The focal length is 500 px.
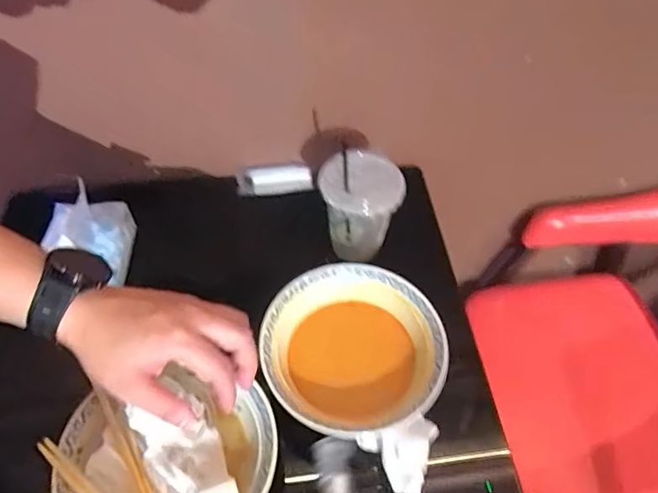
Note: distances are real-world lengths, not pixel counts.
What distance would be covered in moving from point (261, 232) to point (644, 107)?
0.575 metres

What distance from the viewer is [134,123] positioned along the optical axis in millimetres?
684

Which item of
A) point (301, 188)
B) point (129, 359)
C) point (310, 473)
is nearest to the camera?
point (129, 359)

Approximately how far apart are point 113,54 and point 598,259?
38.85 inches

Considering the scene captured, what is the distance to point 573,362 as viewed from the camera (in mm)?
916

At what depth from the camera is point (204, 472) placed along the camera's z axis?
42.5 cm

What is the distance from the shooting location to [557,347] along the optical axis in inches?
36.72

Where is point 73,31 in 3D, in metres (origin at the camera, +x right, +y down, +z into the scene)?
(-0.287, -0.241, 0.571)

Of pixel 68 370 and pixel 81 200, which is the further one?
pixel 68 370

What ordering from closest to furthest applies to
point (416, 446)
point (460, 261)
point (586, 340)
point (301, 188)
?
1. point (416, 446)
2. point (301, 188)
3. point (586, 340)
4. point (460, 261)

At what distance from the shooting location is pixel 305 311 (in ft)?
1.929

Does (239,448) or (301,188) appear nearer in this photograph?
(239,448)

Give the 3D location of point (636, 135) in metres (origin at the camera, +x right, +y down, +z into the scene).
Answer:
(0.474, -0.171, 0.762)

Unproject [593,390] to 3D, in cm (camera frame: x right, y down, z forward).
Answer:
(47.8, 26.1, 88.5)

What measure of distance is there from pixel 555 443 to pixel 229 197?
689 mm

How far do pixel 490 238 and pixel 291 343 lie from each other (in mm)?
540

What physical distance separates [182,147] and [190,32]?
185 mm

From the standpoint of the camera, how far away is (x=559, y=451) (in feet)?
2.777

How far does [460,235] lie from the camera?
3.388 ft

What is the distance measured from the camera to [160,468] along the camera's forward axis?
0.410m

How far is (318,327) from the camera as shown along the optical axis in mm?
596

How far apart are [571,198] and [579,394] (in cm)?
35.3

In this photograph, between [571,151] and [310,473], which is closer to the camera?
[310,473]
